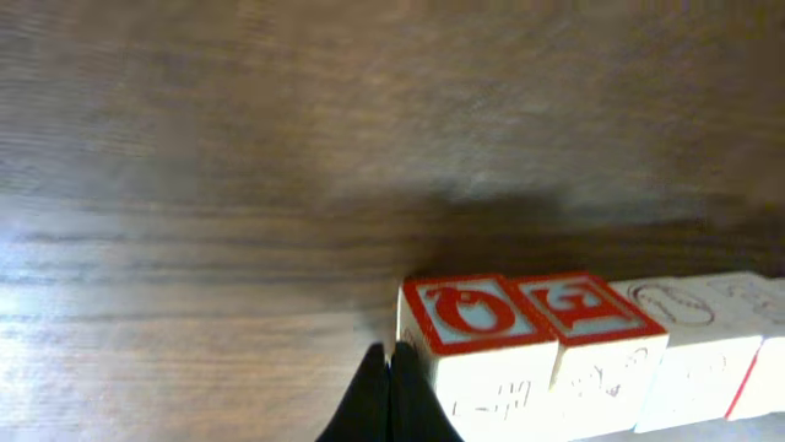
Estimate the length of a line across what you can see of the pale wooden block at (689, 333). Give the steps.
Actual size ~ 3.8 cm
Endpoints: (680, 282), (704, 419)
Size in the image = sqrt((704 - 680)**2 + (419 - 282)**2) = 139 px
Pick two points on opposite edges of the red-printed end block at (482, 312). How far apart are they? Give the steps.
Actual size ~ 2.9 cm
Endpoints: (416, 318), (534, 309)
Size in the image = sqrt((534 - 416)**2 + (318 - 309)**2) = 118 px
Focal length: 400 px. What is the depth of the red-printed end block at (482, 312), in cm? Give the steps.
Depth = focal length * actual size / size in the image = 400 * 2.9 / 118 = 9.8 cm
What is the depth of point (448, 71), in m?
0.089
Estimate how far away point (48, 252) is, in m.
0.085
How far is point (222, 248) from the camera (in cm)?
9.3
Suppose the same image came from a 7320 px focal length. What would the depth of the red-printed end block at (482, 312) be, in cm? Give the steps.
Depth = focal length * actual size / size in the image = 7320 * 2.9 / 118 = 179.9 cm
